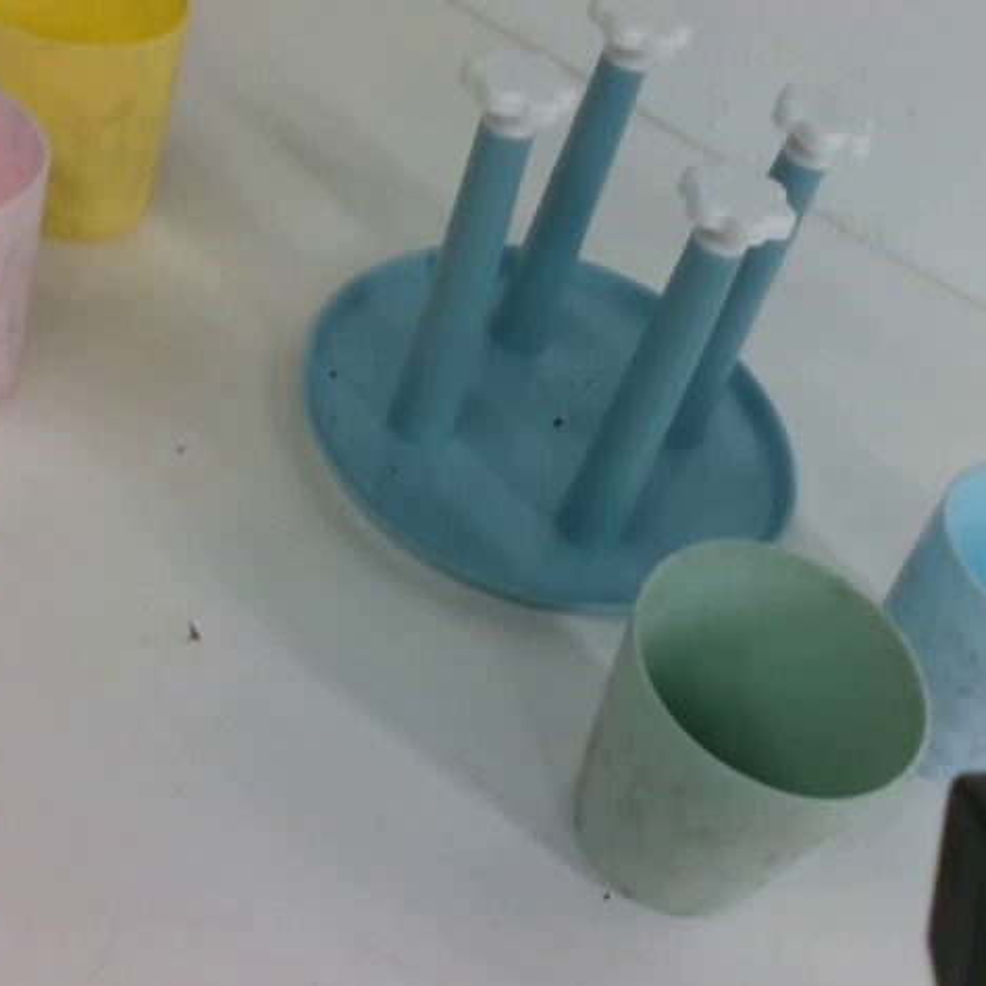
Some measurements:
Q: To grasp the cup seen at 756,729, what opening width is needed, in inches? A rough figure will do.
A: 3 in
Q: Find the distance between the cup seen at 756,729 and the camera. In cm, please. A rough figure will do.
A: 36 cm
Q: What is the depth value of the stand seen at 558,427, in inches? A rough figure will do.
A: 19 in
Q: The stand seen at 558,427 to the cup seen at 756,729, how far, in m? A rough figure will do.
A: 0.16 m
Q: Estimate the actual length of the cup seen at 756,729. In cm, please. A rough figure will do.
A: 10 cm
